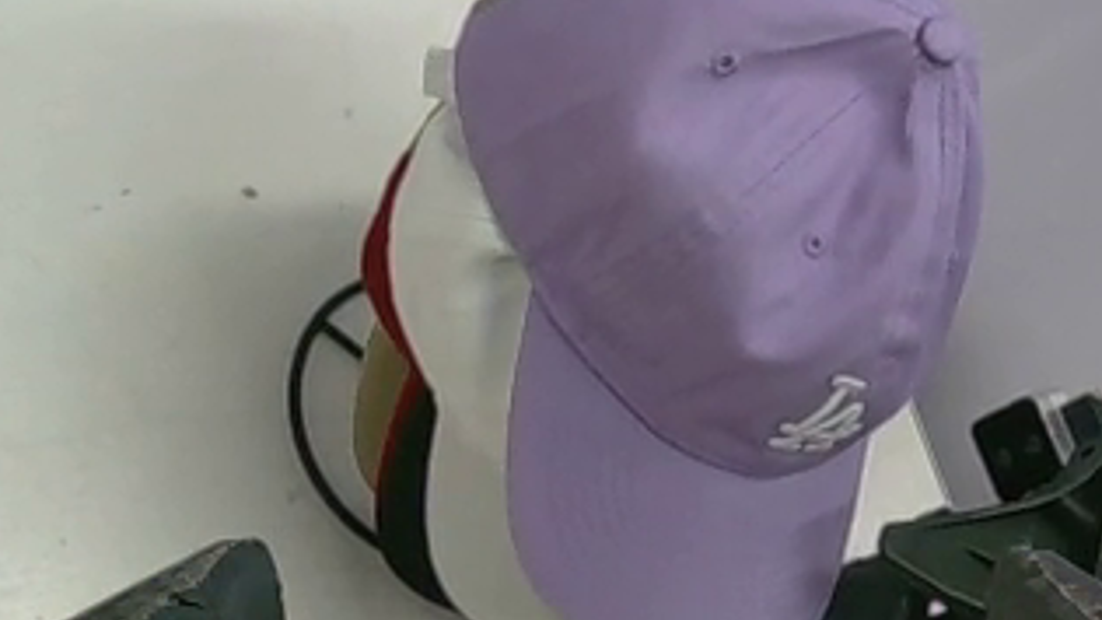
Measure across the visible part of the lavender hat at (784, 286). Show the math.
True size: about 14.1 cm
Edge pixels: (527, 317), (965, 265)
Apparent size = sqrt((965 - 527)^2 + (317 - 265)^2) = 441 px
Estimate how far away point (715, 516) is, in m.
0.45
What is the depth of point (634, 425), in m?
0.44
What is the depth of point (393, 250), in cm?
46.1
